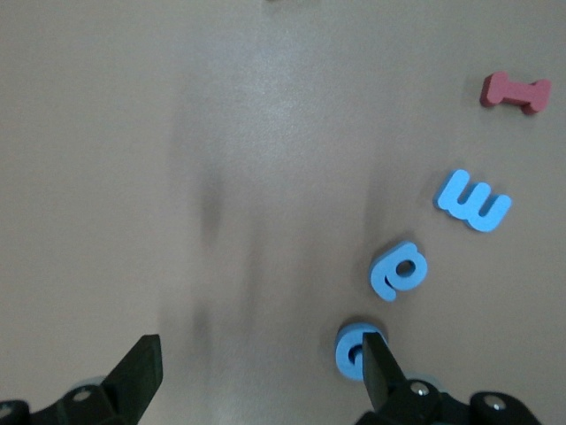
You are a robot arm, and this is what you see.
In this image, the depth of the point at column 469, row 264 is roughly 7.8 in.
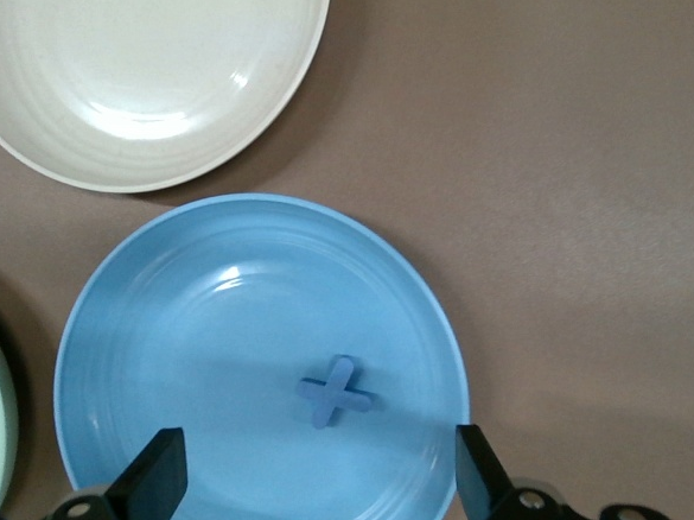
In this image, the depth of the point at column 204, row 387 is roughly 9.4 in.
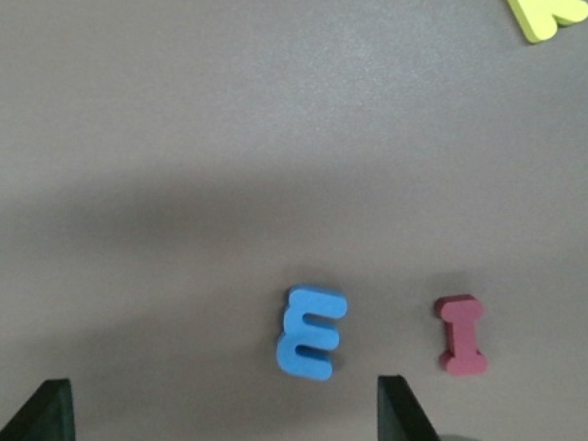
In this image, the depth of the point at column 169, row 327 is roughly 8.6 in.
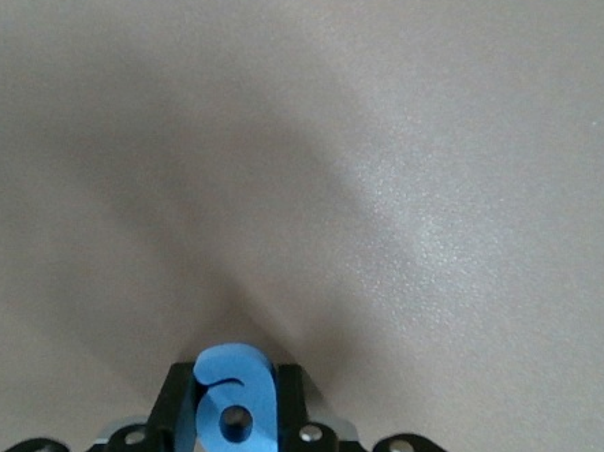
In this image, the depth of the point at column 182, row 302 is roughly 6.0 in.
